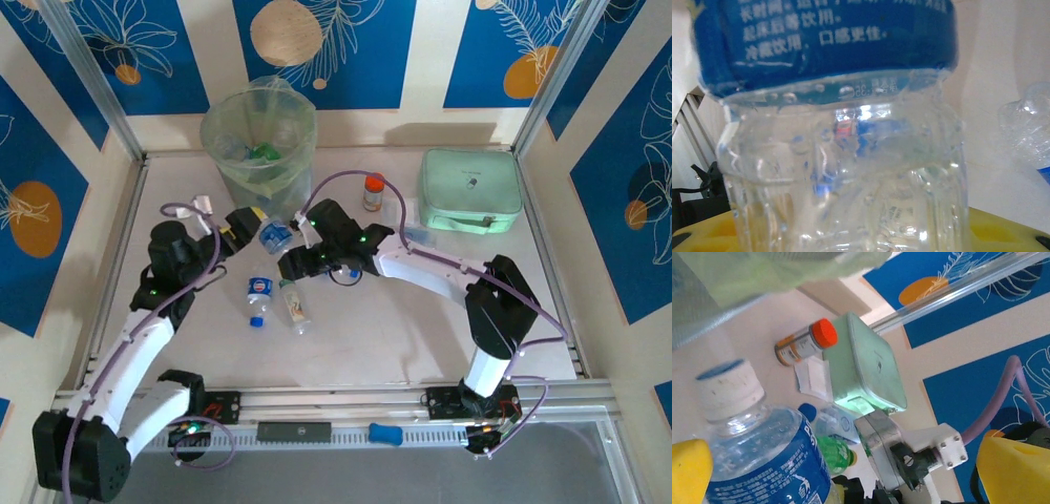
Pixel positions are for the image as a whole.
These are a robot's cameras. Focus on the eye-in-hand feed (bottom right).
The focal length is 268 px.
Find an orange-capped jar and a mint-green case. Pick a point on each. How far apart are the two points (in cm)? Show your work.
Orange-capped jar: at (805, 342), depth ≈ 46.3 cm
Mint-green case: at (869, 363), depth ≈ 63.3 cm
Offset in the image plane ≈ 13.8 cm
Depth offset = 63.3 - 46.3 = 17.0 cm
Total distance = √(offset in the image plane² + depth offset²) = √(13.8² + 17.0²) = 21.9 cm
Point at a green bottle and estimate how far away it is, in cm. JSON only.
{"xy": [835, 451], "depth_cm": 42.6}
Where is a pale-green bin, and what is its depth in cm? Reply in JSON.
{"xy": [757, 252], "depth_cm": 16.0}
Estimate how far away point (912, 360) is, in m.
0.897
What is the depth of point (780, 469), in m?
0.129
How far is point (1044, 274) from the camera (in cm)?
74.9
